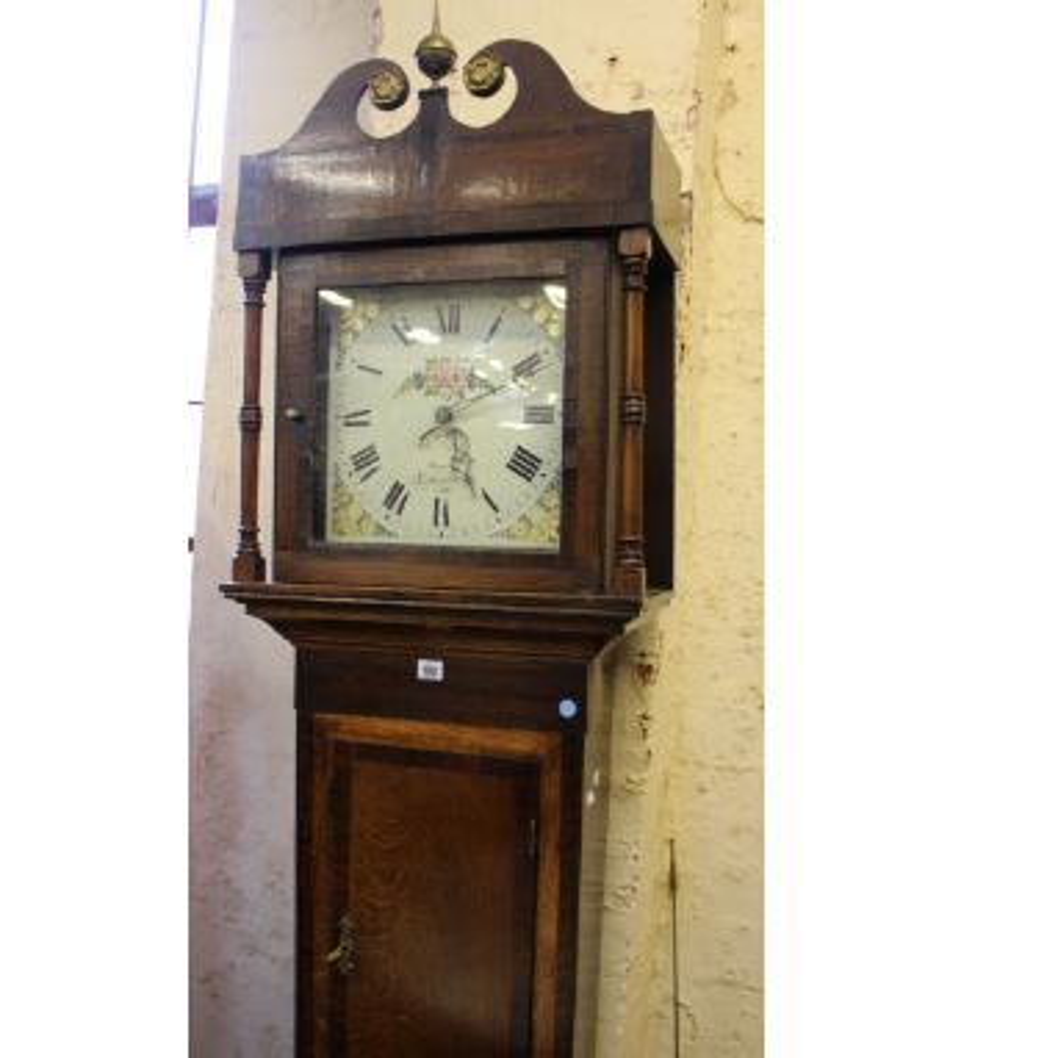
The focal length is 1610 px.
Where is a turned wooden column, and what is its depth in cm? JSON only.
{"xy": [632, 416], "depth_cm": 185.3}
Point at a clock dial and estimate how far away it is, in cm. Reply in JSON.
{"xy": [444, 414], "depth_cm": 194.2}
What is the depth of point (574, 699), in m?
1.911
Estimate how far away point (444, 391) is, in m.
1.944
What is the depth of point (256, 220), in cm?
198.0
